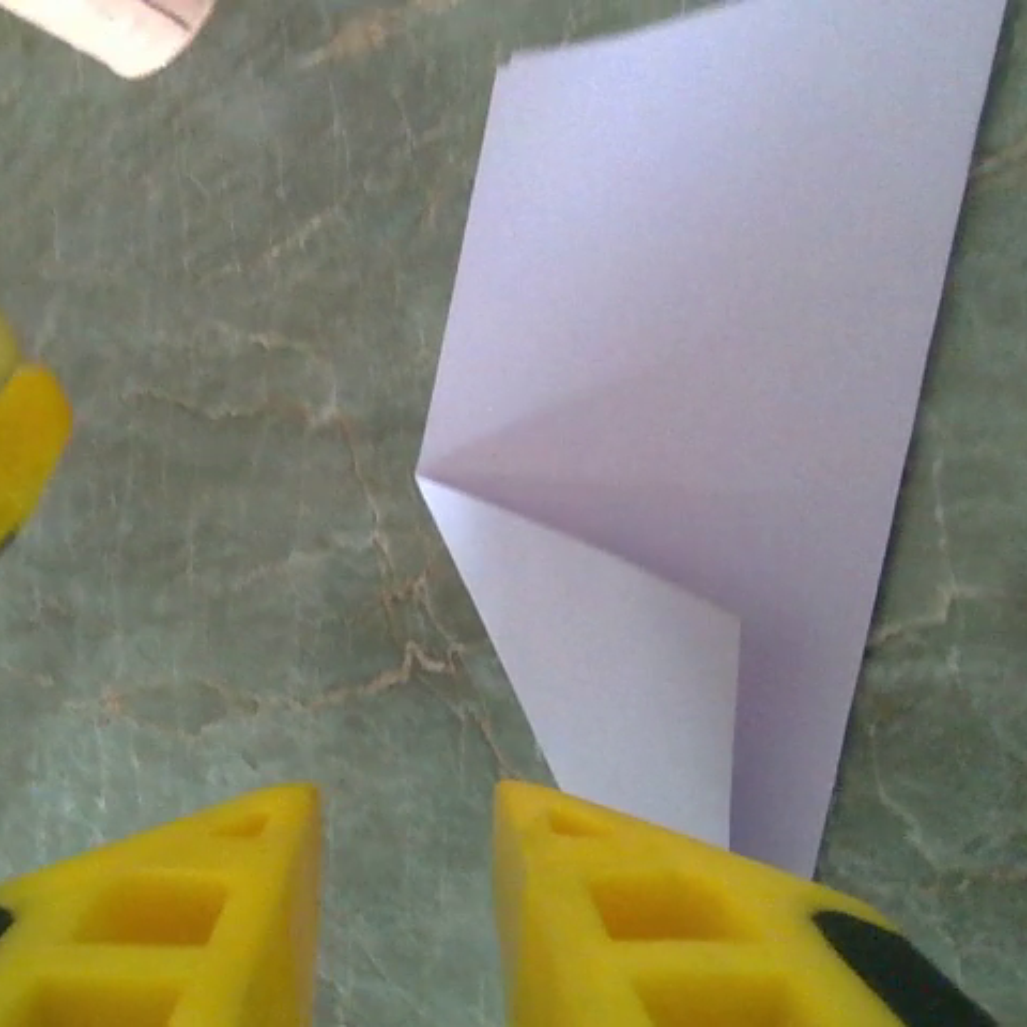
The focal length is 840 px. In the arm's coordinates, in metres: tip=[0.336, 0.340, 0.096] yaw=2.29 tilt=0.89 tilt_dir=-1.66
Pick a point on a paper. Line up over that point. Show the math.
Paper: pixel (713, 212)
Spot straight below the gripper: (683, 747)
Error right in the picture ≈ 0.012 m
Error up in the picture ≈ 0.099 m
Picture right, in the arm's axes = (cos(yaw), sin(yaw)) = (cos(2.29), sin(2.29)) = (-0.659, 0.752)
Picture up, in the arm's axes = (-sin(yaw), cos(yaw)) = (-0.752, -0.659)
Move = error right × picture right + error up × picture up = 0.012 × (-0.659, 0.752) + 0.099 × (-0.752, -0.659) = (-0.082, -0.056) m
Target = tip + move = (0.336, 0.340) + (-0.082, -0.056) = (0.254, 0.284) m
Distance to move = √((-0.082)² + (-0.056)²) = 0.099 m
Lined up before the move (within 0.02 m)? 0.099 ≥ 0.02, so no
